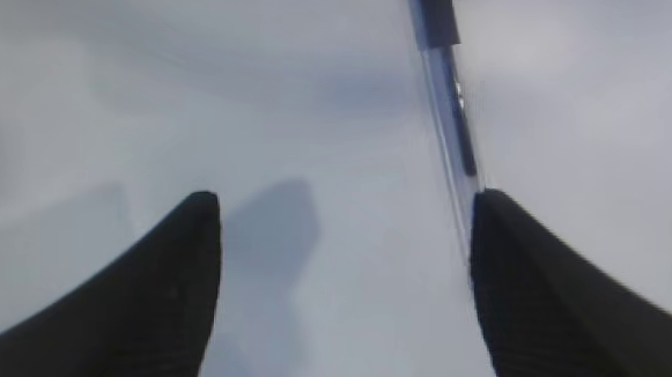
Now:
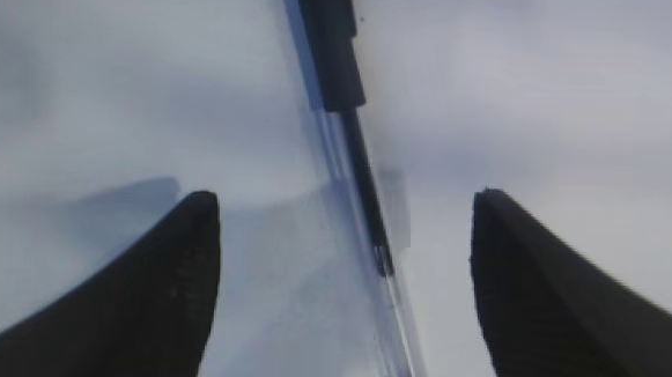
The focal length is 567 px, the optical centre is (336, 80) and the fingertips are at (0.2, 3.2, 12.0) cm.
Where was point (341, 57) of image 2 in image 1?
[443, 10]
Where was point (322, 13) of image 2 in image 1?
out of view
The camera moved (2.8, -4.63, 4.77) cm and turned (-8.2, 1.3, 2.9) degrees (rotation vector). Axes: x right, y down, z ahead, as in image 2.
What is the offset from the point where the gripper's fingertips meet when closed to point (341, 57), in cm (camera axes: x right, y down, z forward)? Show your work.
Match in image 1: (443, 10)
Lens distortion: small
Corrected for the turn = (443, 10) rotated by (8.2, -1.3, -2.9) degrees = (427, -79)
Parallax in y = -79 - 57 = -136 px
Pixels from centre = -79 - 80 = -159 px
Depth = (focal length × move down - pixels from centre × move ahead) / parallax = (567 × (-4.63) - (-159) × 4.77) / (-136) = (-2625.21 - (-758.43)) / (-136) = -1866.78 / (-136) = 13.7 cm
Right of the camera = (x - centre x) × depth / focal length = (341 - 336) × 13.7 / 567 = 0.1 cm
Down from the camera = (y - centre y) × depth / focal length = (57 - 80) × 13.7 / 567 = -0.6 cm
Offset = (right, down, depth) - fingertips = (0.1, -0.6, 13.7) - (0.2, 3.2, 12.0) = (-0.1, -3.8, 1.7) cm
Is that point where the fingertips would close? no
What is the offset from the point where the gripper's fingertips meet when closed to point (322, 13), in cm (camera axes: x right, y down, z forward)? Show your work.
Match in image 1: out of view, so can't triangulate
Depth ≈ 13.2 cm
Right of the camera = (x - centre x) × depth / focal length = (322 - 336) × 13.2 / 567 = -0.3 cm
Down from the camera = (y - centre y) × depth / focal length = (13 - 80) × 13.2 / 567 = -1.6 cm
Offset = (right, down, depth) - fingertips = (-0.3, -1.6, 13.2) - (0.2, 3.2, 12.0) = (-0.5, -4.8, 1.2) cm
Is that point where the fingertips would close? no
